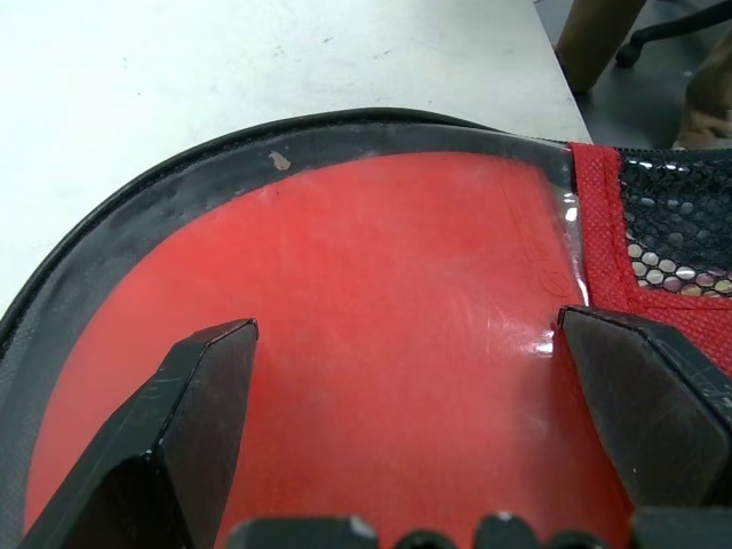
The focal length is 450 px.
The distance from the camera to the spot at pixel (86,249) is 126 mm.
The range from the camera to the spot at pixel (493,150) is 134 mm.
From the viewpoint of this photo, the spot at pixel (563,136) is 144 mm away.
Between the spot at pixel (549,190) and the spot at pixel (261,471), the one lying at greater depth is the spot at pixel (549,190).
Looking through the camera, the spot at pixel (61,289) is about 121 mm away.
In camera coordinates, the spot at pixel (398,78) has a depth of 167 mm.
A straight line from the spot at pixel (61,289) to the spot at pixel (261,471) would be 74 mm long.
